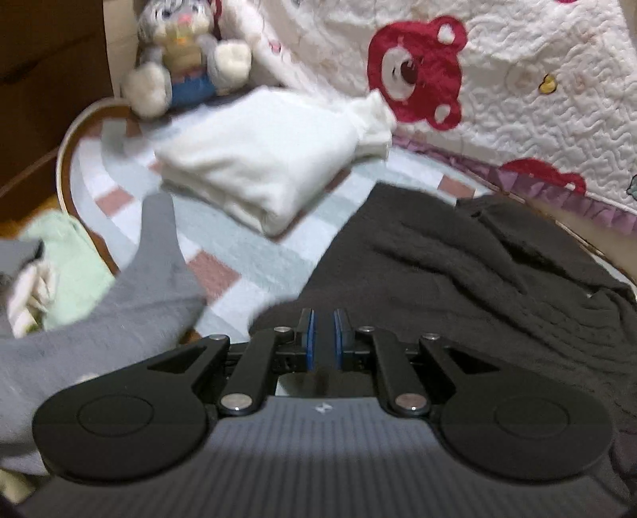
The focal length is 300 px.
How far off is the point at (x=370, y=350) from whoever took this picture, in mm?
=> The camera is 96mm from the point at (x=370, y=350).
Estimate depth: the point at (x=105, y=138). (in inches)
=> Looks like 17in.
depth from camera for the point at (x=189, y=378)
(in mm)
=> Approximately 66mm.
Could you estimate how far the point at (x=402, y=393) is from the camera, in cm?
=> The camera is 6cm from the point at (x=402, y=393).
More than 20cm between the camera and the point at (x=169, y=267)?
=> Yes
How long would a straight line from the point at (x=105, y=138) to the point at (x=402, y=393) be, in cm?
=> About 62cm, straight-line.
